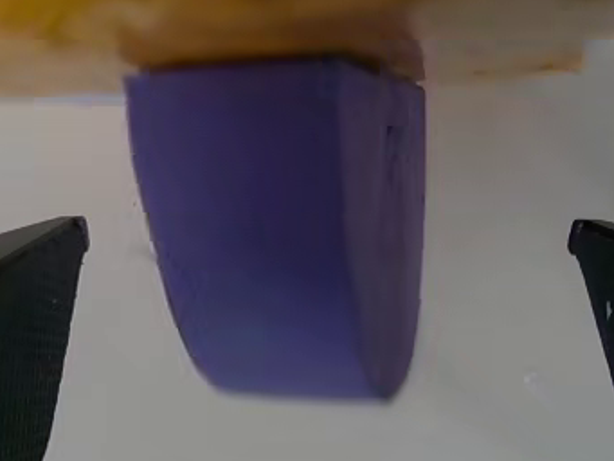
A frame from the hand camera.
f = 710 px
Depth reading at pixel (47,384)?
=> around 0.086 meters
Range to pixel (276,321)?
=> around 0.080 meters
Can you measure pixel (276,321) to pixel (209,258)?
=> around 0.010 meters
